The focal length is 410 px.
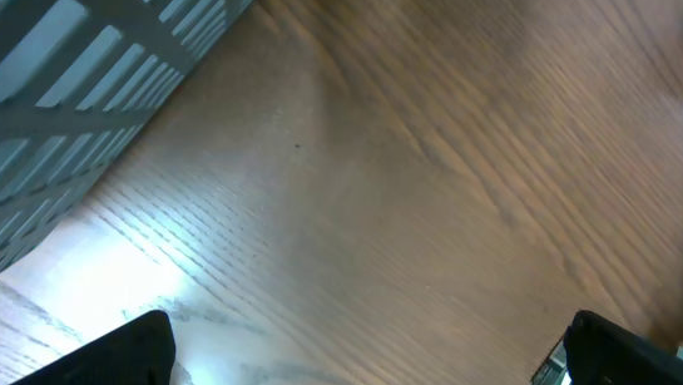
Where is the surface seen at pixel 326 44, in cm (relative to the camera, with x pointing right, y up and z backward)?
(-1.0, 10.6, -29.3)

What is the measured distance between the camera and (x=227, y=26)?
273 mm

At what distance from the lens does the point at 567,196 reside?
34.3 cm

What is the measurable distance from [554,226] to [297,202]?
0.732 feet

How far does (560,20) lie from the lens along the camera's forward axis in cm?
32.2

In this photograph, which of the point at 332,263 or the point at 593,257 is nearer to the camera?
the point at 332,263

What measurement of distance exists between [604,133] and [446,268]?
0.185m

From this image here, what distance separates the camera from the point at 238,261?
301mm

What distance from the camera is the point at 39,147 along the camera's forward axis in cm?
14.5

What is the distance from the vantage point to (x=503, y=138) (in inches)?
12.83

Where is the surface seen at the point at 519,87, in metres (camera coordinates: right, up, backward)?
(0.145, 0.086, -0.323)

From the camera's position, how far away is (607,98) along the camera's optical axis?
0.339 meters

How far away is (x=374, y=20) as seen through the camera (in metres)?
0.297

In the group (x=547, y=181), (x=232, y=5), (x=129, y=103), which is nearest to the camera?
(x=129, y=103)

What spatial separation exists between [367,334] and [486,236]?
4.99 inches

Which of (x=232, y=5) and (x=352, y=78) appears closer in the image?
(x=232, y=5)

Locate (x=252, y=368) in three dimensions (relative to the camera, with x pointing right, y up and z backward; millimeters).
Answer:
(-67, -133, -313)

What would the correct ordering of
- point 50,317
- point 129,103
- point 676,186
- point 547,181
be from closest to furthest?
1. point 129,103
2. point 50,317
3. point 547,181
4. point 676,186

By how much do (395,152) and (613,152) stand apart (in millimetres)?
204

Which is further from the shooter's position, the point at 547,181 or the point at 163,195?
the point at 547,181

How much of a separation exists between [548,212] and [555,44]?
0.141m

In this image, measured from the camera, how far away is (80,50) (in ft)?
0.390

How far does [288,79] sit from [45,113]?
180mm
